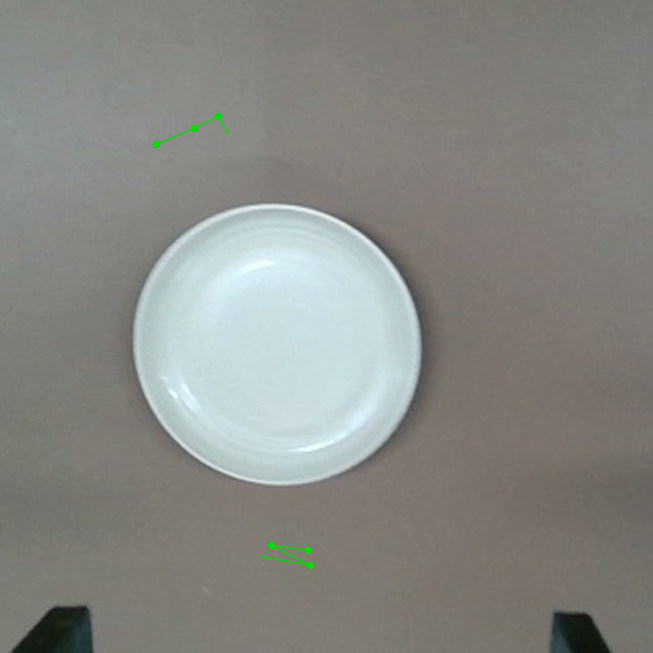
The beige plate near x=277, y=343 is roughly 202 millimetres across.
